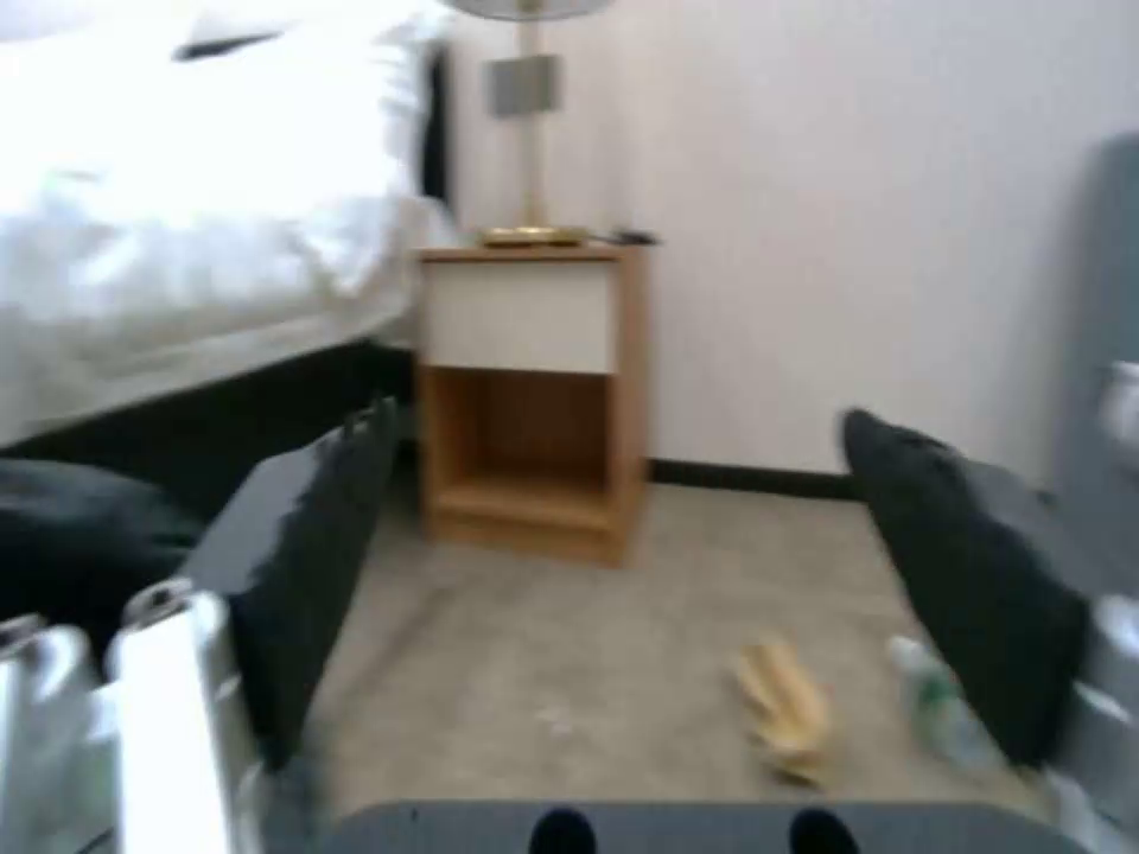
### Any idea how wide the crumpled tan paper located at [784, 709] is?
I'd say 0.105 m.

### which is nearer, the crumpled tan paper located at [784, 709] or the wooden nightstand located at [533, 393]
It's the crumpled tan paper.

